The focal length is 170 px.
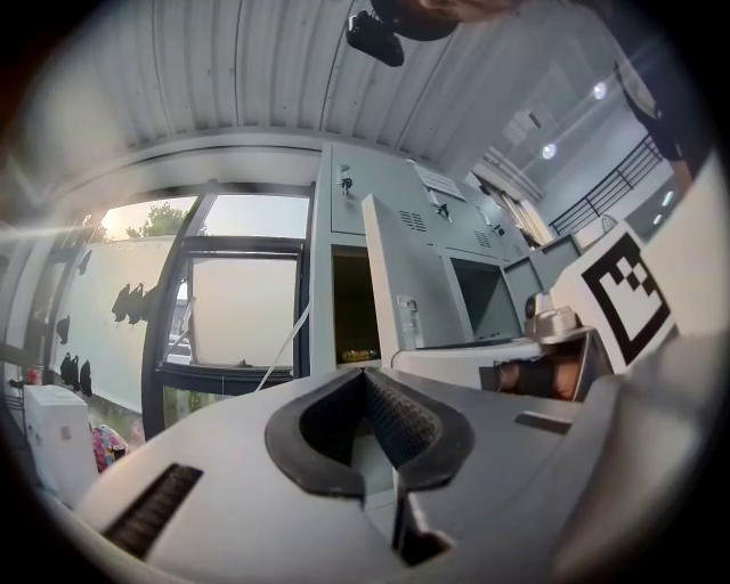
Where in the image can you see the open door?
[392, 285]

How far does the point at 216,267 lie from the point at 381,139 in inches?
68.13

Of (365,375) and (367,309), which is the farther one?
(367,309)

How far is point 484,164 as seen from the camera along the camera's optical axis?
10.242 feet

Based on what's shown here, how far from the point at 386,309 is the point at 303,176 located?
155.8cm

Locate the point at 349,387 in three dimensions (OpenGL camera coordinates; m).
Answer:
(-0.008, -0.058, -0.092)

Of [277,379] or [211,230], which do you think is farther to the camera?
[211,230]

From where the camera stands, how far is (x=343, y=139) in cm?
117.5

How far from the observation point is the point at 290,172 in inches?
47.64

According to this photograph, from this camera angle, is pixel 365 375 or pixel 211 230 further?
pixel 211 230

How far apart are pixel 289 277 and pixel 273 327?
0.342 metres

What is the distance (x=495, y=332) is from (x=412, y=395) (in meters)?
0.613

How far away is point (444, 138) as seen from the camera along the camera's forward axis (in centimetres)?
126.6

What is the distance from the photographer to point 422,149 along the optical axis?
1393mm

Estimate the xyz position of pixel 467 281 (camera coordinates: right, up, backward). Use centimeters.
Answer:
(36.5, 2.4, -55.3)

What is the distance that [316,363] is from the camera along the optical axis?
8.73 inches

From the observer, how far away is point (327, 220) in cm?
33.4

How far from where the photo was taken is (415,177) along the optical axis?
0.538 meters
